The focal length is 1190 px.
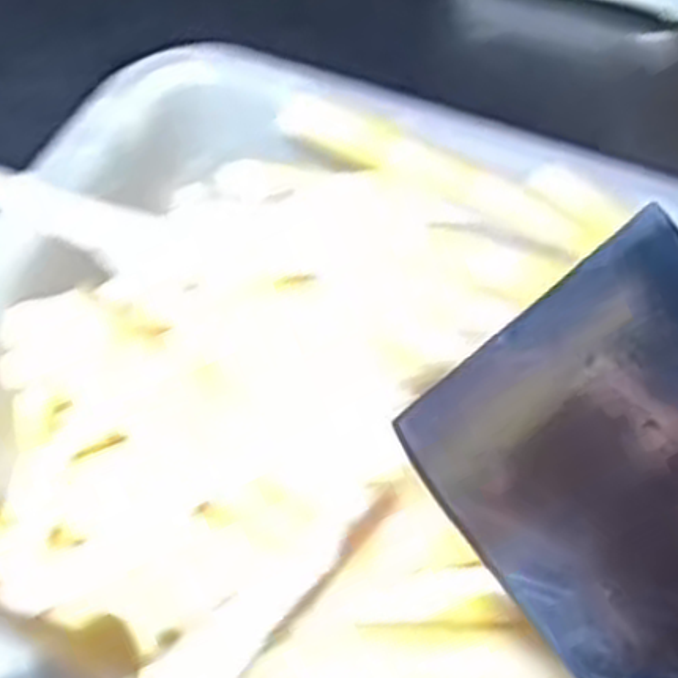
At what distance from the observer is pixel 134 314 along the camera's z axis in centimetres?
48.7

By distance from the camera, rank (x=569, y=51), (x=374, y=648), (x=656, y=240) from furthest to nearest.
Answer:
(x=569, y=51)
(x=374, y=648)
(x=656, y=240)

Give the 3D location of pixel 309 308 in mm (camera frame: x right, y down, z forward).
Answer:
(-12, -11, 472)

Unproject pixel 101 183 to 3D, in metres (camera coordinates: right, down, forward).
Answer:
(-0.106, -0.068, 0.542)

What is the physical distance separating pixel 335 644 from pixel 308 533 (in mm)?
46

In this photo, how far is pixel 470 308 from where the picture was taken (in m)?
0.457

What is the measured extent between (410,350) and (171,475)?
108mm

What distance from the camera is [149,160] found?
57.4 cm

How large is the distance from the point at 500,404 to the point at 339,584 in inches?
7.33

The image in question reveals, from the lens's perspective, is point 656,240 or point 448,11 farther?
point 448,11

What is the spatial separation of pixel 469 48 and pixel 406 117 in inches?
10.68

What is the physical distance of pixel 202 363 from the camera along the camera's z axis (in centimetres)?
47.2

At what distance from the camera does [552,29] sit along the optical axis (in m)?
0.795

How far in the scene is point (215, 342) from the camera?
474 millimetres

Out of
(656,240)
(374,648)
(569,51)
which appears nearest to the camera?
(656,240)

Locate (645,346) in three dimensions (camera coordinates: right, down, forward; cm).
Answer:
(7.3, 0.2, 28.4)

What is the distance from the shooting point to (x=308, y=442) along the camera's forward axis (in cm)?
47.5

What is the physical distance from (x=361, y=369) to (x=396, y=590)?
0.295ft

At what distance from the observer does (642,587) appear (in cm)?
30.2

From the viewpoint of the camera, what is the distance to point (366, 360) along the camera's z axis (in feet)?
1.541

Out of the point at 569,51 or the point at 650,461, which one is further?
the point at 569,51

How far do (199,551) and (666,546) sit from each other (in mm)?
228
